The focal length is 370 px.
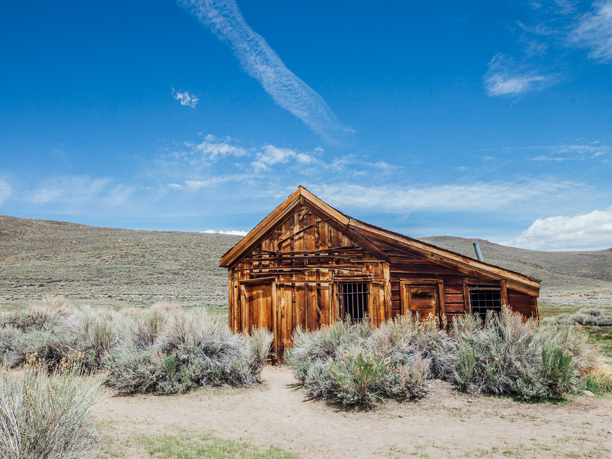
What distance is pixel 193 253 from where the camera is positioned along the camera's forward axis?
5303cm

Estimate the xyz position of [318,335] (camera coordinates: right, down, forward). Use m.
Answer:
(0.27, 2.44, 8.55)

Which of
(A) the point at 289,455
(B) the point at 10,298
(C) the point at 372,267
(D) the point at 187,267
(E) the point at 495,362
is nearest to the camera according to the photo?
(A) the point at 289,455

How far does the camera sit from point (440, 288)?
9.88 metres

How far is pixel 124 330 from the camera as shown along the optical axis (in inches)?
355

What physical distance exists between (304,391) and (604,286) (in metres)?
64.8

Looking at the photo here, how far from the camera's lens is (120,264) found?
1746 inches

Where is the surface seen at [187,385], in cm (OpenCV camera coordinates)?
(-247, 326, 768)

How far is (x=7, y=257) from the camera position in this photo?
4570 centimetres

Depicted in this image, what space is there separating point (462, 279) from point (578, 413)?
4.11 meters

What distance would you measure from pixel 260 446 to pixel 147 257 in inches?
1874

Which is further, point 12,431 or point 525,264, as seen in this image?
point 525,264

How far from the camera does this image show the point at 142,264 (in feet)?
148

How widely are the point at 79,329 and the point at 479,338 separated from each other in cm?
966

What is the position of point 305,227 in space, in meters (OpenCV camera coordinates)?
(-0.02, -0.05, 10.67)

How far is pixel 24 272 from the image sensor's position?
38573 millimetres

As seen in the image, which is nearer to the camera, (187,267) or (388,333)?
(388,333)

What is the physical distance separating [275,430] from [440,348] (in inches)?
165

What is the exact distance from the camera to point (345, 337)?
8278mm

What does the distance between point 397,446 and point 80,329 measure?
843cm

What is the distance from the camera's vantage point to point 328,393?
7.07 m

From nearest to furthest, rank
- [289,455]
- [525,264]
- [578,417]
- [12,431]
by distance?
[12,431]
[289,455]
[578,417]
[525,264]
